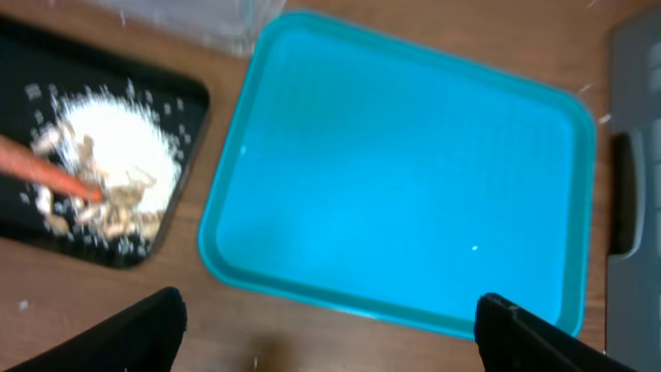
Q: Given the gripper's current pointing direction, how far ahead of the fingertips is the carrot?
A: 20 cm
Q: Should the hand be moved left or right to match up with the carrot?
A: left
